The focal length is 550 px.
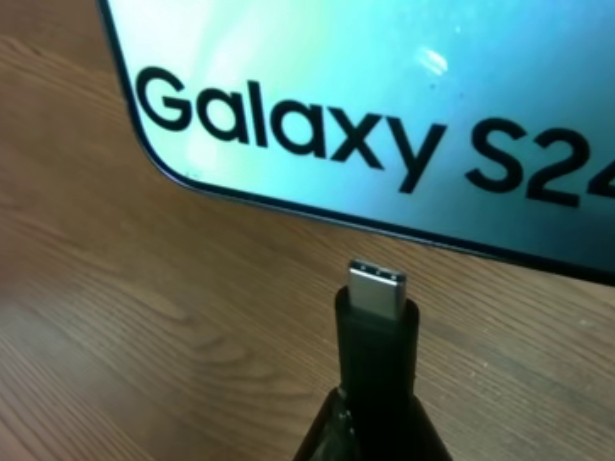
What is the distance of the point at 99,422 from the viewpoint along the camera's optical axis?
1.735 ft

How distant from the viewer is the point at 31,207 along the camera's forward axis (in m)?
0.620

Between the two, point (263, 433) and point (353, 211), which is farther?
point (263, 433)

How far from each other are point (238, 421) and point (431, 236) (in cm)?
41.9

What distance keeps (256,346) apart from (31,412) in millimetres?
272

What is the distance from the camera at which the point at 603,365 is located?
31.5cm

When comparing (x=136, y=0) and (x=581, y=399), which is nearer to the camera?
(x=136, y=0)

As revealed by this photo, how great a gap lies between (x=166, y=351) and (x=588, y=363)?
0.342 meters

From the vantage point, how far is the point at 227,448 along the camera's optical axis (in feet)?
1.481

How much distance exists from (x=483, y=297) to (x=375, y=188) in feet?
1.044

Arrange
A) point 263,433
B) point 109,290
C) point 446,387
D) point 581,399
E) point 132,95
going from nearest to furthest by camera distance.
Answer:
point 132,95, point 581,399, point 446,387, point 263,433, point 109,290

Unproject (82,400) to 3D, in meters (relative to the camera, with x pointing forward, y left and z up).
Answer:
(0.543, 0.204, -0.157)

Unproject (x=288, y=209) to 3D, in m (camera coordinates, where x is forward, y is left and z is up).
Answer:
(0.073, 0.002, 0.003)

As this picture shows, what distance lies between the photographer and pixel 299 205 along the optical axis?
7.1 centimetres

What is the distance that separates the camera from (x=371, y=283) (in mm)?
82

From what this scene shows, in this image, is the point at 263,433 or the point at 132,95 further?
the point at 263,433

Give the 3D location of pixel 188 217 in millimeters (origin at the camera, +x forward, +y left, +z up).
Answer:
(505, 102, 11)

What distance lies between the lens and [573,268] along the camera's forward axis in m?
0.058

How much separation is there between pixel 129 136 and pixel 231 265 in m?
0.183

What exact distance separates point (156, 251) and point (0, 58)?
356mm

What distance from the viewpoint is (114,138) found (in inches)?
22.41

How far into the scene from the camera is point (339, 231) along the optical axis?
0.424 metres

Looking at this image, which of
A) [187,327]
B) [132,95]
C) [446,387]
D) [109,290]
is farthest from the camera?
[109,290]
